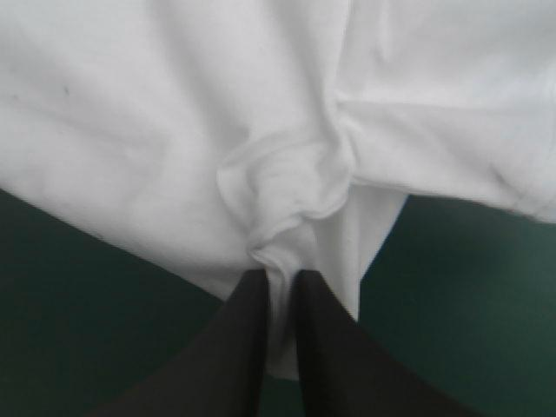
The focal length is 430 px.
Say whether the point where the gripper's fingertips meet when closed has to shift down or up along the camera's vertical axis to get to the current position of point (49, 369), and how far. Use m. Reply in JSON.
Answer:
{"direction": "down", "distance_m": 0.042}

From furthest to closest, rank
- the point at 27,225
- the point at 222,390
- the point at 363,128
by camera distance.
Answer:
1. the point at 27,225
2. the point at 363,128
3. the point at 222,390

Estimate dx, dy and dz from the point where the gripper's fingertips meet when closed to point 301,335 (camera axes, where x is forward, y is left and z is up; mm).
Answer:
(-18, -5, -4)

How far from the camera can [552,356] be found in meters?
0.139

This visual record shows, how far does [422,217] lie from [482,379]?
59 mm

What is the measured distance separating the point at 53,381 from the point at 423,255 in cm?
15.5

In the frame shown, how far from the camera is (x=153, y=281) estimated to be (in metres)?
0.163

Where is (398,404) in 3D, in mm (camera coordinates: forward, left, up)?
(62, -17, -31)

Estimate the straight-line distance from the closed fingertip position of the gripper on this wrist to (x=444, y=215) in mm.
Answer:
60

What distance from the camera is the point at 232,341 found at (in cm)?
8.2

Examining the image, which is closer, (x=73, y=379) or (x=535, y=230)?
(x=535, y=230)

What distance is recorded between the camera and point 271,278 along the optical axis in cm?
12.7

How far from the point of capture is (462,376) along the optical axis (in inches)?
5.75

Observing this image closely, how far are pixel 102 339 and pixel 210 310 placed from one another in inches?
1.91

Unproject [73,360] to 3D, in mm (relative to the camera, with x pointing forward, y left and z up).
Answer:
(174, 82, -69)

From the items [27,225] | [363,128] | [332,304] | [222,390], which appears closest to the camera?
[222,390]

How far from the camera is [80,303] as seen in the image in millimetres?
171

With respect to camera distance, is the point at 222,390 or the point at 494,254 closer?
the point at 222,390

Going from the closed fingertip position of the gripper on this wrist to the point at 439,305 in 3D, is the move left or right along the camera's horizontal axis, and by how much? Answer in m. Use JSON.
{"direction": "right", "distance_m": 0.053}

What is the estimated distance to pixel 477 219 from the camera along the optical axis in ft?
0.449

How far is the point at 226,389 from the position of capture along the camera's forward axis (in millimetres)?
65

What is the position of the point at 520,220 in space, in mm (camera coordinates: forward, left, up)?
(136, -77, -10)

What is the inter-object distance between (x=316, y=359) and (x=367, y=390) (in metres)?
0.016

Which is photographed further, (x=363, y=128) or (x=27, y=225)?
(x=27, y=225)

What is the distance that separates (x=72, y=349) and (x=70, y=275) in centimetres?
3.0

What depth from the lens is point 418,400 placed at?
2.48 inches

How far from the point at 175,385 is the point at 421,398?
0.037m
